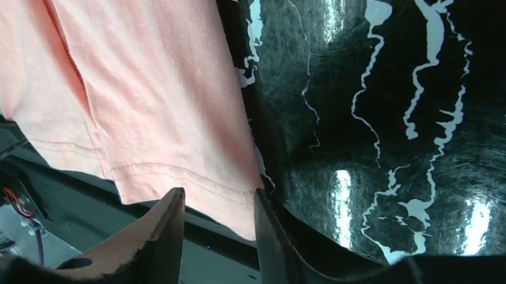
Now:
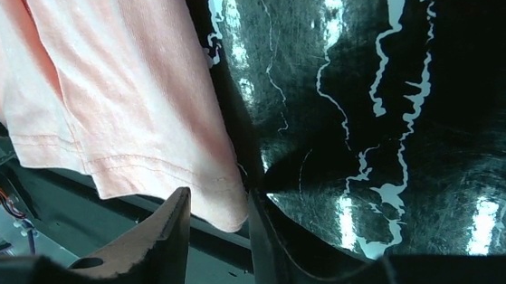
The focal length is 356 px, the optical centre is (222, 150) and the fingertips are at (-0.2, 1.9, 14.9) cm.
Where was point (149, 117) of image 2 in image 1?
[176, 129]
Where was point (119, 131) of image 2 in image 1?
[145, 141]
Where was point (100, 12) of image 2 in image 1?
[135, 31]
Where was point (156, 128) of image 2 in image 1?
[183, 140]
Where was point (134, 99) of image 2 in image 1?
[161, 111]
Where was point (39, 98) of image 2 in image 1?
[56, 106]
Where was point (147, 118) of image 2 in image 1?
[174, 130]
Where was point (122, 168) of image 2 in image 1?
[145, 175]
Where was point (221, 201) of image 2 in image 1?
[246, 212]
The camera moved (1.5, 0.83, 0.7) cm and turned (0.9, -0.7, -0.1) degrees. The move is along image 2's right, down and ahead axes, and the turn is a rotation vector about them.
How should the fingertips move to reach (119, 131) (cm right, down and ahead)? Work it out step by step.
Match in image 1: (145, 141)
Lens distortion: small
Without the rotation = (145, 141) rotated by (-0.9, 0.7, 0.1) degrees = (150, 146)
Parallax in x = 150 - 119 = 31 px
Pixels from centre = 150 - 222 = -72 px
Depth = (focal length · move right - pixels from centre · move ahead) / parallax = (356 · 1.5 - (-72) · 0.7) / 31 = (534 - (-50.4)) / 31 = 584.4 / 31 = 18.9 cm
Right of the camera = (x - centre x) · depth / focal length = (119 - 222) · 18.9 / 356 = -5.5 cm
Down from the camera = (y - centre y) · depth / focal length = (131 - 150) · 18.9 / 356 = -1.0 cm
From the fingertips = (right, down, depth) - fingertips = (-5.5, -1.0, 18.9) - (-0.2, 1.9, 14.9) = (-5.3, -2.9, 4.0) cm
Between the fingers? no
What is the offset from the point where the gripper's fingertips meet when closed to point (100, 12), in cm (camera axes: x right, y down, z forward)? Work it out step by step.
Match in image 1: (135, 31)
Lens distortion: small
Without the rotation = (135, 31) rotated by (-0.9, 0.7, 0.1) degrees = (140, 37)
Parallax in x = 140 - 100 = 40 px
Pixels from centre = 140 - 222 = -82 px
Depth = (focal length · move right - pixels from centre · move ahead) / parallax = (356 · 1.5 - (-82) · 0.7) / 40 = (534 - (-57.4)) / 40 = 591.4 / 40 = 14.8 cm
Right of the camera = (x - centre x) · depth / focal length = (100 - 222) · 14.8 / 356 = -5.1 cm
Down from the camera = (y - centre y) · depth / focal length = (12 - 150) · 14.8 / 356 = -5.7 cm
From the fingertips = (right, down, depth) - fingertips = (-5.1, -5.7, 14.8) - (-0.2, 1.9, 14.9) = (-4.9, -7.6, -0.1) cm
Between the fingers? no
